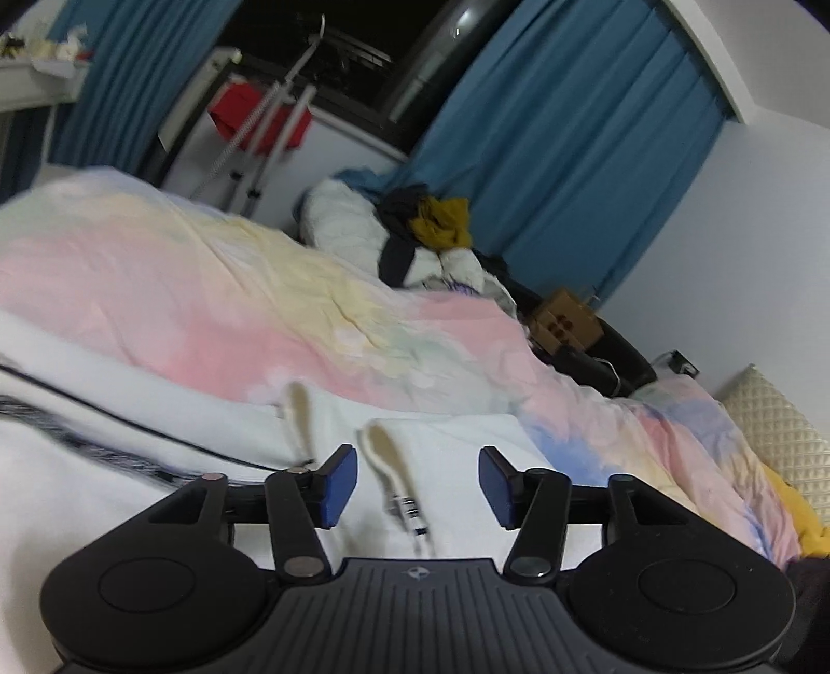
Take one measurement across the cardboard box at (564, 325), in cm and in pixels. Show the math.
True size ≈ 32.9 cm
Edges: (540, 304), (588, 347)
Apparent size = √((588 − 540)² + (347 − 304)²) = 64 px
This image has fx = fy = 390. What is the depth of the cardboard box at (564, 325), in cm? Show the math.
Distance from the camera = focal length × true size ÷ apparent size = 390 × 32.9 ÷ 64 = 200.5 cm
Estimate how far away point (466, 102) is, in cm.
133.2
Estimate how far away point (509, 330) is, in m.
0.731
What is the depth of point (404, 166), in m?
1.432
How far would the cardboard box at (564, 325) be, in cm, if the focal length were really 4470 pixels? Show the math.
Distance from the camera = focal length × true size ÷ apparent size = 4470 × 32.9 ÷ 64 = 2297.9 cm
